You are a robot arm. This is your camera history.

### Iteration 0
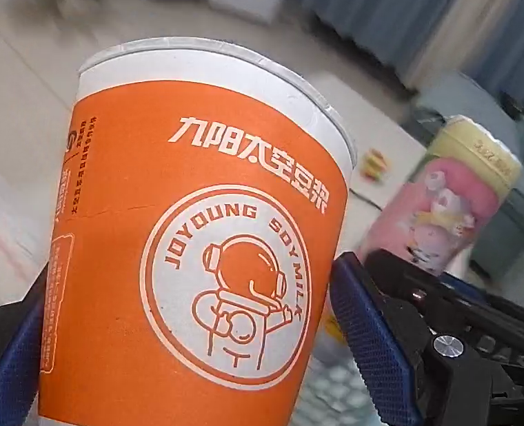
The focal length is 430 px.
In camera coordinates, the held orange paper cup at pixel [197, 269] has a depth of 8.0 cm.
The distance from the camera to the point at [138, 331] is 7.5 cm.
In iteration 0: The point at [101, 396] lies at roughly 7.2 cm from the camera.

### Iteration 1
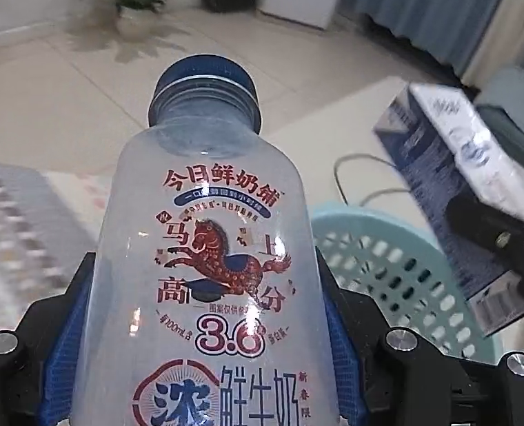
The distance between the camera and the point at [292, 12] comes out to 239.9 cm.
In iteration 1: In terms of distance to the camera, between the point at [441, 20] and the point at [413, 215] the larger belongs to the point at [441, 20].
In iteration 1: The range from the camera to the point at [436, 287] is 42.6 cm.
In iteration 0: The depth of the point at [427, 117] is 148.3 cm.
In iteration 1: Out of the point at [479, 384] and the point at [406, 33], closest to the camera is the point at [479, 384].
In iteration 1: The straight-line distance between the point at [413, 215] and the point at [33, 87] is 136.6 cm.
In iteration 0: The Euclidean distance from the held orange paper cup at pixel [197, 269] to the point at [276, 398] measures 3.5 cm.
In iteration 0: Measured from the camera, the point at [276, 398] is 8.7 cm away.
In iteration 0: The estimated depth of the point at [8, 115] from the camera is 116.9 cm.
